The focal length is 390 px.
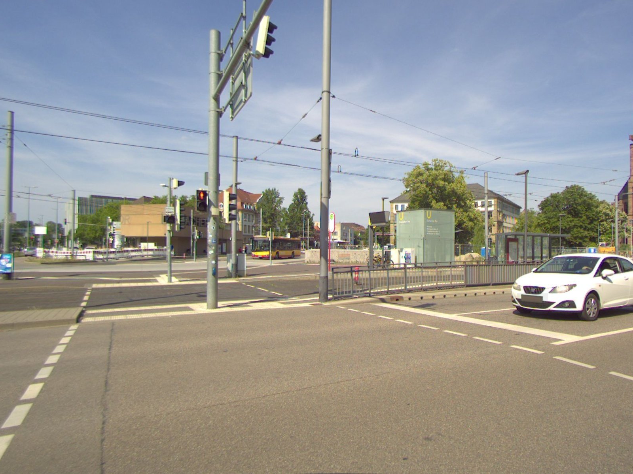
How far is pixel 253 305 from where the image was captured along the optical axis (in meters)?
9.91

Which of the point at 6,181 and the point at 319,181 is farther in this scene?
the point at 6,181

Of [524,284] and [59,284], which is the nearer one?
[524,284]

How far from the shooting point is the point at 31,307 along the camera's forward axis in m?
9.69

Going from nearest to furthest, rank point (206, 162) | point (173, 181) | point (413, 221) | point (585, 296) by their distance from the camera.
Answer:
point (585, 296)
point (206, 162)
point (173, 181)
point (413, 221)

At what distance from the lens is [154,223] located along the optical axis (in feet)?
197

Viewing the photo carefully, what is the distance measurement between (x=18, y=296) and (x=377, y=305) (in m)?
11.1

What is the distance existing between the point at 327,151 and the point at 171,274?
1203 cm

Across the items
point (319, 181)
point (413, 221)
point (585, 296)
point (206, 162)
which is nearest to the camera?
point (585, 296)

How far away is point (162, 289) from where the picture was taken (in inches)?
568

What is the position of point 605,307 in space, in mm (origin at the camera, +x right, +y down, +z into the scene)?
(7038, 1641, 9014)

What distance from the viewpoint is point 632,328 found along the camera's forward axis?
6.48 m

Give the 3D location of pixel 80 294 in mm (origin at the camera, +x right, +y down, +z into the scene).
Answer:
(-7574, 1799, 13100)

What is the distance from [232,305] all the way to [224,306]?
0.33 m

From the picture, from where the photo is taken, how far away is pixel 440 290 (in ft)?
42.3

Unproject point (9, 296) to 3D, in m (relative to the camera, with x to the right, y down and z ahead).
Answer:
(-9.33, 1.76, 12.52)

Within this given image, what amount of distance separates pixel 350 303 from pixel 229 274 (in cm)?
1146

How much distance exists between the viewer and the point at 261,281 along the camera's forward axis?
58.6 feet

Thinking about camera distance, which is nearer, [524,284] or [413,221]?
[524,284]

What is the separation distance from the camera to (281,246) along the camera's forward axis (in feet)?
181

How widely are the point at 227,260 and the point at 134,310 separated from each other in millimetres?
11982

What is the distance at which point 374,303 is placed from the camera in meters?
10.0

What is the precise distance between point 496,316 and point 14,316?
978cm
